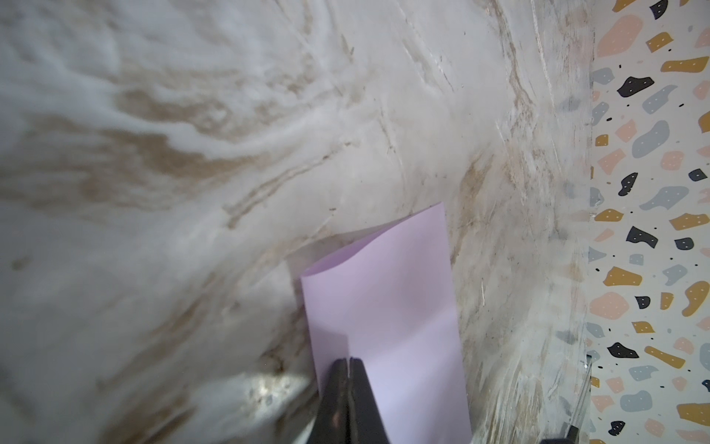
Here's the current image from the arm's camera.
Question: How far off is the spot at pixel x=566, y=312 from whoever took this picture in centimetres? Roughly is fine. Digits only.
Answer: 38

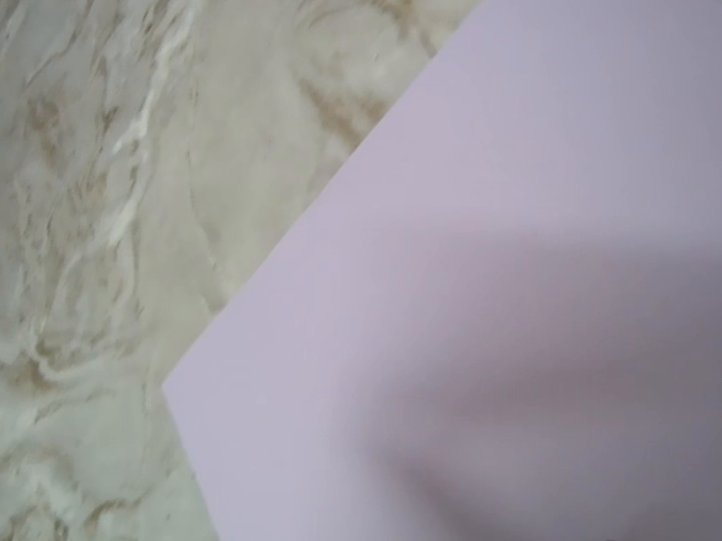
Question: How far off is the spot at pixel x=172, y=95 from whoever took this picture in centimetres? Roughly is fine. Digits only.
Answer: 23

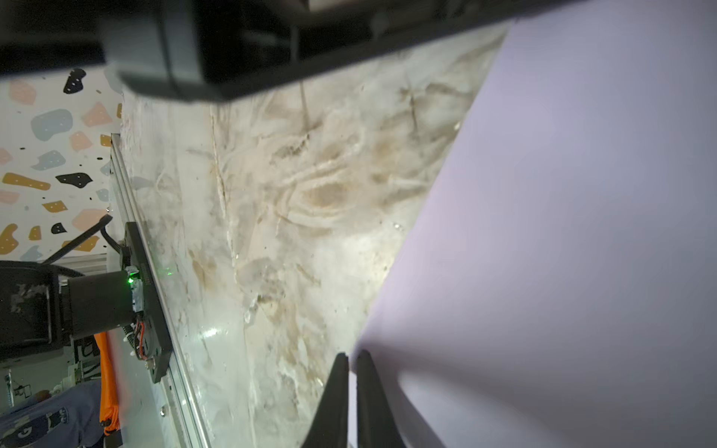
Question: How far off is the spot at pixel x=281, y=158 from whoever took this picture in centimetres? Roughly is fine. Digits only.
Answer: 13

